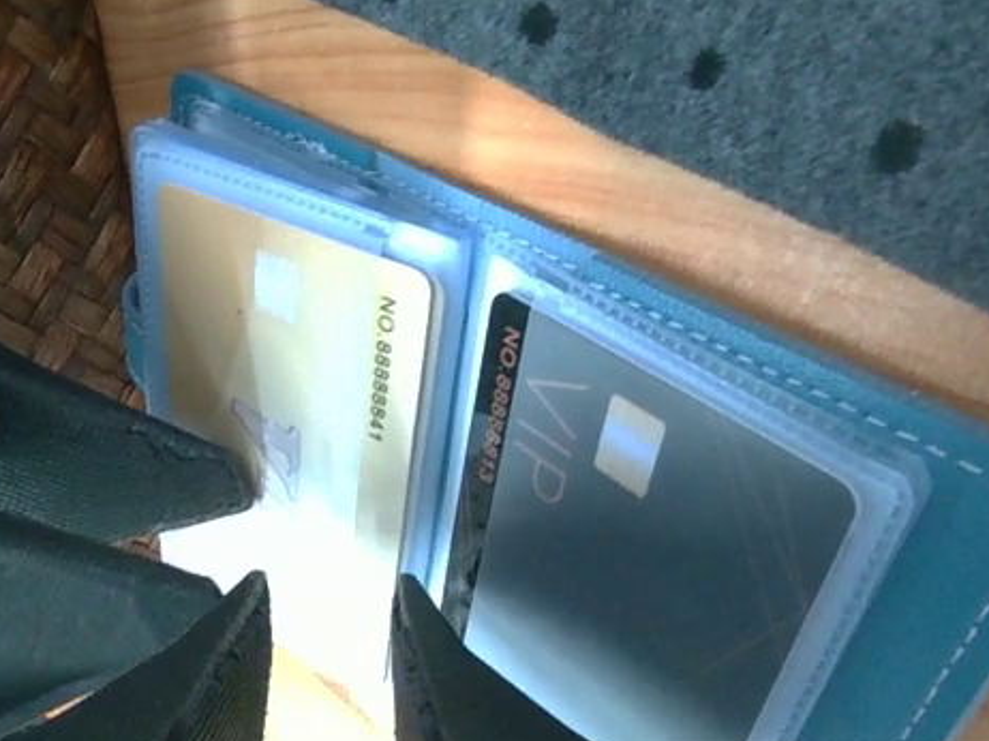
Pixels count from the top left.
Is the gripper's right side, from the camera's view, the side facing the thin credit card at (649, 536)? Answer: yes
Is the thin credit card at (649, 536) inside a full-height crop that spans from the image's right edge to the gripper? Answer: yes
